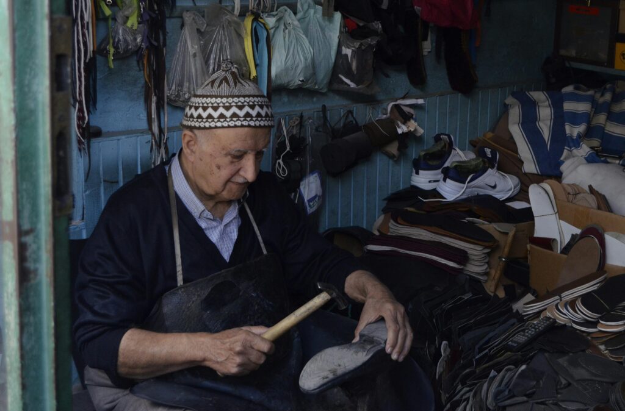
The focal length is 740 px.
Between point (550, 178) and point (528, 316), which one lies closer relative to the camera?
point (528, 316)

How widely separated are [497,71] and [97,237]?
363cm

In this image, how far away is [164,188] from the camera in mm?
2367

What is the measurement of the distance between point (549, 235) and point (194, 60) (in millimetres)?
2105

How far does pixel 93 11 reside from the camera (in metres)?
2.89

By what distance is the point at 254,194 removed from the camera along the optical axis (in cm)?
264

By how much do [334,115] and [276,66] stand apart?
659mm

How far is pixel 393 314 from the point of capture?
2.29 m

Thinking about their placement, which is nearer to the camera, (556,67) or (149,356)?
(149,356)

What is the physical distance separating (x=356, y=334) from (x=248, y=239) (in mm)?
537

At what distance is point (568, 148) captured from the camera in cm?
465

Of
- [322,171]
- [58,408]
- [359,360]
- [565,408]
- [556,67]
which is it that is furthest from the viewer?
[556,67]

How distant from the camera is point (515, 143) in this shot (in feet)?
15.8

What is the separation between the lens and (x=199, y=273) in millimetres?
2354

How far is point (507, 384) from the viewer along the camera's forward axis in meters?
2.79

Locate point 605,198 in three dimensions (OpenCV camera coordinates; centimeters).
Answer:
(161, -4, 409)

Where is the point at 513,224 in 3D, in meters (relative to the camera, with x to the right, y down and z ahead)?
(1.11, 0.10, 4.09)

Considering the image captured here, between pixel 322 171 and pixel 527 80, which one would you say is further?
pixel 527 80

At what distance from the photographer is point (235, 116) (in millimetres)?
2281

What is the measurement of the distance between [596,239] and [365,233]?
1208 mm

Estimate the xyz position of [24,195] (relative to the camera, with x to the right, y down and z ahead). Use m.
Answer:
(-0.39, -0.01, 1.02)

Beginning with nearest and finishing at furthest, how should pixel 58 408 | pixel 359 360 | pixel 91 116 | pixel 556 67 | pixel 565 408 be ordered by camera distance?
pixel 58 408
pixel 359 360
pixel 565 408
pixel 91 116
pixel 556 67

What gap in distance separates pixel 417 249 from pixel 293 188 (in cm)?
71
